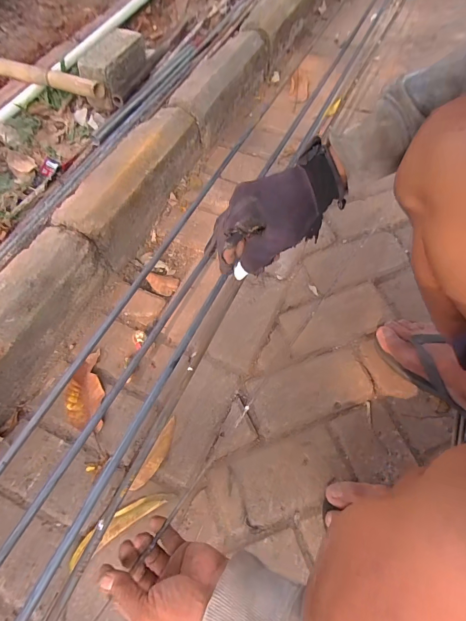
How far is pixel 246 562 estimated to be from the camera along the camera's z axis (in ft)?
1.111

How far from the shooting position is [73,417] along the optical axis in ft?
1.809

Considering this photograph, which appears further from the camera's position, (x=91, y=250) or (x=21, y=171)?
(x=21, y=171)

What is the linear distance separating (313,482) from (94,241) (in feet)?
1.798

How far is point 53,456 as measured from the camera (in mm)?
531

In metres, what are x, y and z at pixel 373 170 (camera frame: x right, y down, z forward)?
(0.143, -0.142, 0.345)

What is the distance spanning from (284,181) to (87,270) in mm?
427

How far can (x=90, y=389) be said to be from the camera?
0.569 meters

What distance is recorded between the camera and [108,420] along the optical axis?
55.4 cm

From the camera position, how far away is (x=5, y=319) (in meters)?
0.522

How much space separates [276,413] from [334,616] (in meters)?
0.427

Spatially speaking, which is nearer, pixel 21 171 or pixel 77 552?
pixel 77 552

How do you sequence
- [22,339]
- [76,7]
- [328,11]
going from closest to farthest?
1. [22,339]
2. [328,11]
3. [76,7]

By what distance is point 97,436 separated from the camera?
1.782ft

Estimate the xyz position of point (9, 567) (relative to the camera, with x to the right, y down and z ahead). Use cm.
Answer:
(-30.6, 35.2, 46.3)

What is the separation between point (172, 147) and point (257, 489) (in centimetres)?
66.8

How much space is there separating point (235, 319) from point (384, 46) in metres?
1.046

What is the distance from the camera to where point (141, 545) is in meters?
0.376

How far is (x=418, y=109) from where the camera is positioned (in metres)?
0.301

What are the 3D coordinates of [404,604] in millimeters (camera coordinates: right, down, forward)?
(56, 95, 109)

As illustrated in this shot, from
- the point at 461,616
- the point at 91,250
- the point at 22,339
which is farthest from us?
the point at 91,250

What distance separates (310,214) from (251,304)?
31.7cm

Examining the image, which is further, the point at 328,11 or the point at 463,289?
the point at 328,11
